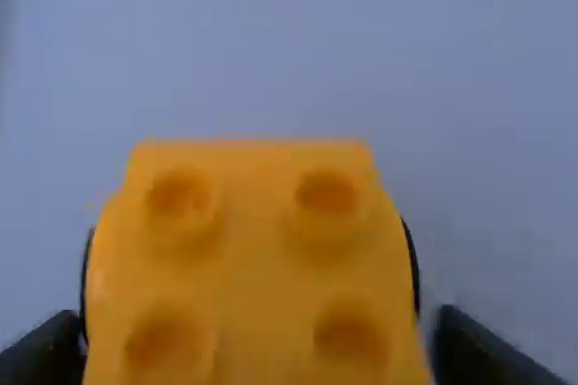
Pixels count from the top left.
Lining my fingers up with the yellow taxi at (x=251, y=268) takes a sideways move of 0.001 m to the left.
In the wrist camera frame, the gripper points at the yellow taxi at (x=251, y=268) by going up.
